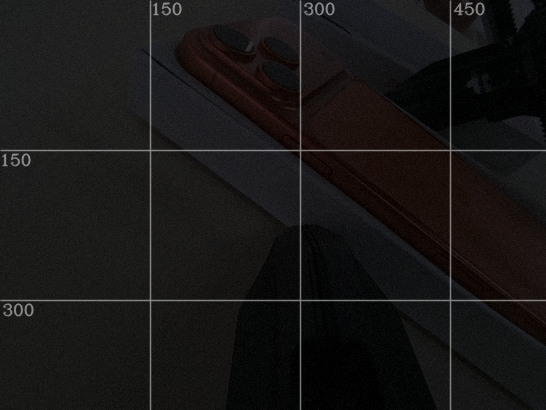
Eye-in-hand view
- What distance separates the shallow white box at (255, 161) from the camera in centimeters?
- 9 centimeters, roughly.
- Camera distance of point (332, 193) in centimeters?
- About 9 centimeters.
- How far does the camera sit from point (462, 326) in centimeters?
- The camera is 9 centimeters from point (462, 326).
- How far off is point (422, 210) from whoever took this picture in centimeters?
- 9 centimeters from the camera.
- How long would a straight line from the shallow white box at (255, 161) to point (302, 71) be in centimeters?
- My estimate is 4 centimeters.
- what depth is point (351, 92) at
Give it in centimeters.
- Roughly 12 centimeters.
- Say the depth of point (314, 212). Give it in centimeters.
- The camera is 9 centimeters from point (314, 212).
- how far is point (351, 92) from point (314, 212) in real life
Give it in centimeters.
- ~6 centimeters
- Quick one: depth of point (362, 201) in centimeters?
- That's 9 centimeters.
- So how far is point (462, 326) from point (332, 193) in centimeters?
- Somewhere around 5 centimeters.
